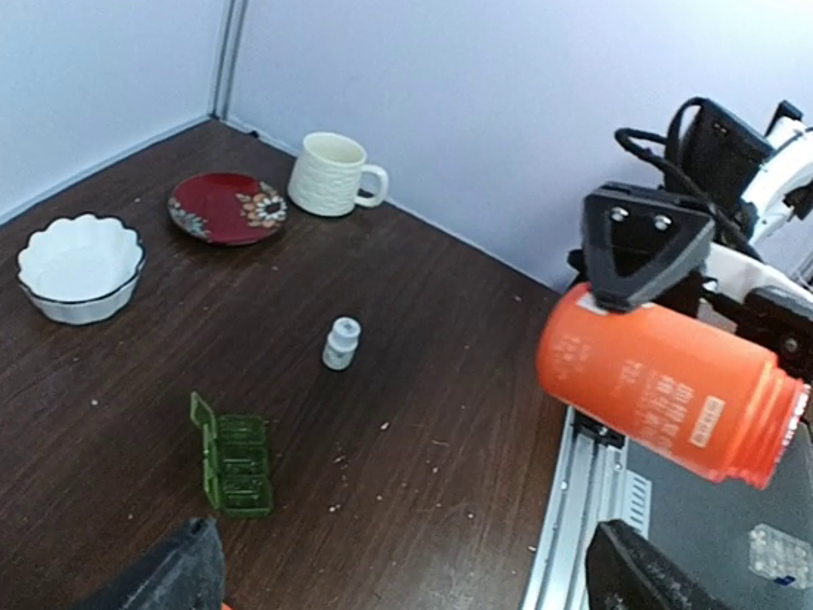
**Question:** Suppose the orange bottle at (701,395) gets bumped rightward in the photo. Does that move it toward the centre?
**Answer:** no

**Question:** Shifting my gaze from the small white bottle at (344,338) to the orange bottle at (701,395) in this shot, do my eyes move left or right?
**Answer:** right

